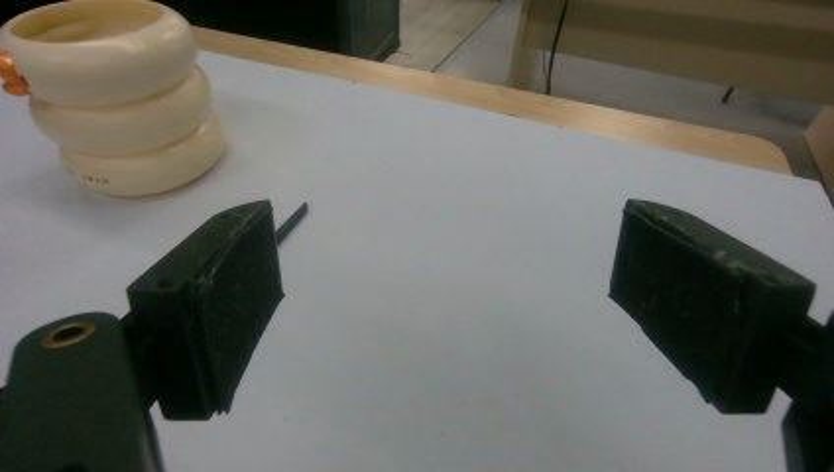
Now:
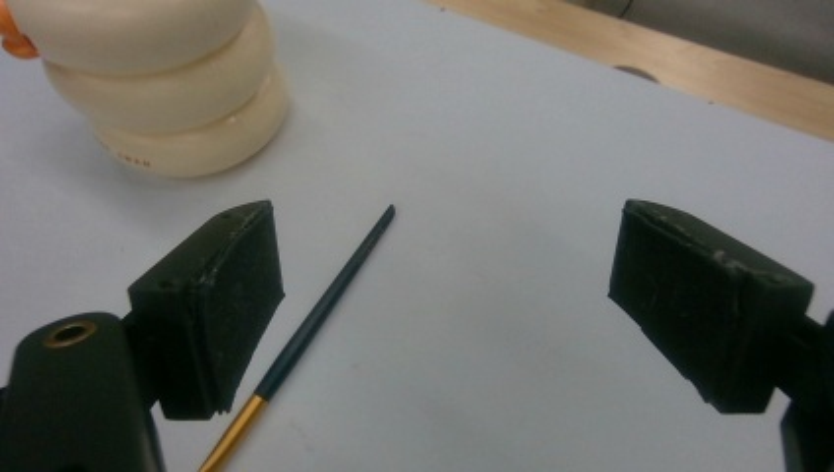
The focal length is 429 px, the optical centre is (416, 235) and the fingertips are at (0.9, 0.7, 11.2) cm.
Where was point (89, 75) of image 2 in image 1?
[64, 108]
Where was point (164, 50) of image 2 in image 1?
[124, 85]
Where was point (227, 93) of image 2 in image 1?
[173, 124]
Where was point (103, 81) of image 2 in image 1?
[75, 112]
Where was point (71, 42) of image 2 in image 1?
[55, 78]
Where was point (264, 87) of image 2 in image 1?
[204, 127]
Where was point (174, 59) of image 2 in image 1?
[131, 94]
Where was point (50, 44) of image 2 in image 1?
[38, 81]
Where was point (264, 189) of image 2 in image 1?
[205, 202]
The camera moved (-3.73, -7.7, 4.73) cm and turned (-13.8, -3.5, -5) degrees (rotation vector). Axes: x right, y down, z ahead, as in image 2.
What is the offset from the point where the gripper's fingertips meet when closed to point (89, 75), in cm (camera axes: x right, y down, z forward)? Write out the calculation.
Match in image 1: (64, 108)
Lens distortion: small
Without the rotation = (64, 108) rotated by (13.8, 3.5, 5) degrees = (86, -38)
Shift in y = -38 - 75 = -113 px
Pixels from centre = -38 - 235 = -273 px
Depth = (focal length × move down - pixels from centre × move ahead) / shift = (429 × (-7.7) - (-273) × 4.73) / (-113) = (-3303.3 - (-1291.29)) / (-113) = -2012.01 / (-113) = 17.8 cm
Right of the camera = (x - centre x) × depth / focal length = (89 - 416) × 17.8 / 429 = -13.6 cm
Down from the camera = (y - centre y) × depth / focal length = (75 - 235) × 17.8 / 429 = -6.6 cm
From the fingertips = (right, down, depth) - fingertips = (-13.6, -6.6, 17.8) - (0.9, 0.7, 11.2) = (-14.5, -7.3, 6.6) cm
Would the fingertips close on that exact spot? no
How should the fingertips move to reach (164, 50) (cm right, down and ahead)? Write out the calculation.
Match in image 1: (124, 85)
Lens distortion: small
Without the rotation = (124, 85) rotated by (13.8, 3.5, 5) degrees = (146, -62)
Shift in y = -62 - 50 = -112 px
Pixels from centre = -62 - 235 = -297 px
Depth = (focal length × move down - pixels from centre × move ahead) / shift = (429 × (-7.7) - (-297) × 4.73) / (-112) = (-3303.3 - (-1404.81)) / (-112) = -1898.49 / (-112) = 17.0 cm
Right of the camera = (x - centre x) × depth / focal length = (164 - 416) × 17.0 / 429 = -10.0 cm
Down from the camera = (y - centre y) × depth / focal length = (50 - 235) × 17.0 / 429 = -7.3 cm
From the fingertips = (right, down, depth) - fingertips = (-10.0, -7.3, 17.0) - (0.9, 0.7, 11.2) = (-10.9, -8.0, 5.8) cm
Would the fingertips close on that exact spot? no
